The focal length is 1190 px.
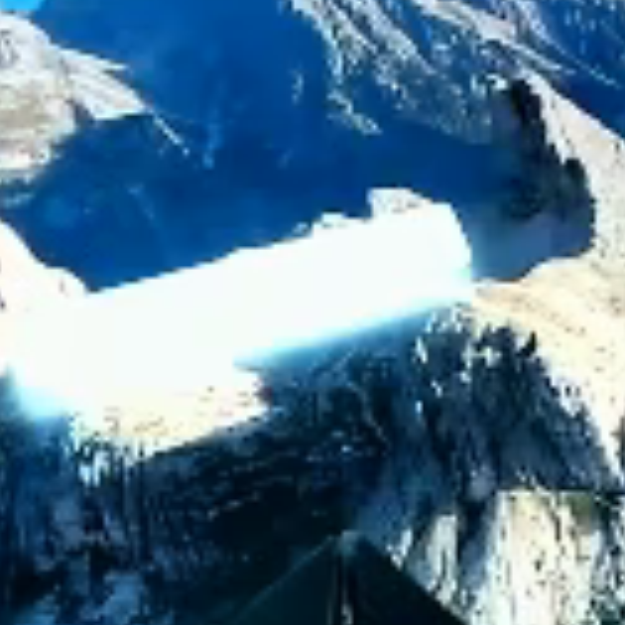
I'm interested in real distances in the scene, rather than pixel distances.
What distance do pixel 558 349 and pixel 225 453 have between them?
0.176 meters

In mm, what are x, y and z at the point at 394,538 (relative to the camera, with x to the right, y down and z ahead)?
(36, 99, 518)

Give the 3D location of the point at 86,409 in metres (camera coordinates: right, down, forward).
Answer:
(-0.096, 0.041, 0.505)

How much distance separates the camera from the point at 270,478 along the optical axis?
1.677 ft

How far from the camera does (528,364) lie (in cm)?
57.2

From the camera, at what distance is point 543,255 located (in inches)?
22.93

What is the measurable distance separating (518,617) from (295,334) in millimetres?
160

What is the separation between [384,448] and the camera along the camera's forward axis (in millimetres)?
531

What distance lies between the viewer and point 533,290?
58.7cm

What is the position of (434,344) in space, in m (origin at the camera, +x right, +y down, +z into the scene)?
(0.057, 0.015, 0.560)

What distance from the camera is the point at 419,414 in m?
0.544

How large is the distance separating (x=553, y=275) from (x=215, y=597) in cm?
23.5

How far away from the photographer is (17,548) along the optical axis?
47.6 cm

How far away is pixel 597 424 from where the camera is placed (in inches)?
22.29

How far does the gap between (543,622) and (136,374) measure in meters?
0.209

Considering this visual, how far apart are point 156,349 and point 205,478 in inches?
2.41

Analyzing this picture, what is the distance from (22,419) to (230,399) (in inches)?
3.51

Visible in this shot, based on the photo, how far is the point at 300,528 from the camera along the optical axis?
0.506 m
